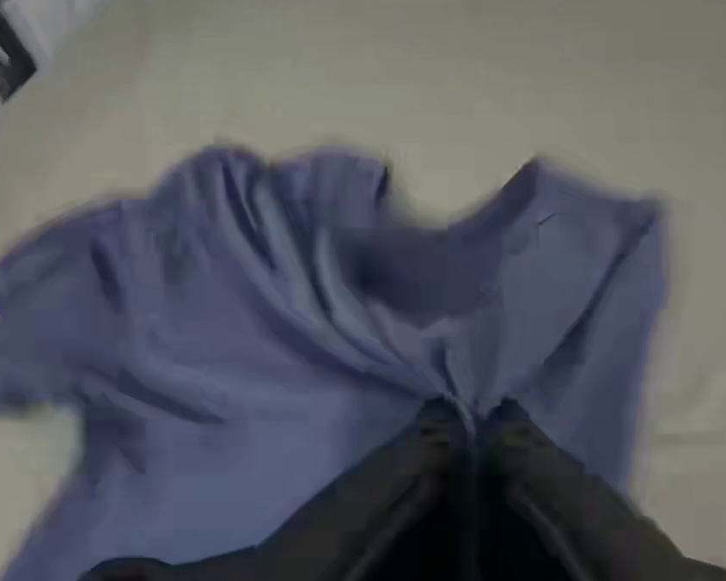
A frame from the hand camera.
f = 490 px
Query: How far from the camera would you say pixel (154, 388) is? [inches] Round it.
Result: 10in.
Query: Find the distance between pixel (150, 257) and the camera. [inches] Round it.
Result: 11in.
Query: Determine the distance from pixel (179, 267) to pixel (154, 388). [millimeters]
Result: 71mm.
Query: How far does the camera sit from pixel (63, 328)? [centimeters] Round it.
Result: 27cm.
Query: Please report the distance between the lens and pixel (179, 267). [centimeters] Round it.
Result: 28cm.
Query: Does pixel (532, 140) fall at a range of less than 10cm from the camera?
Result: No.
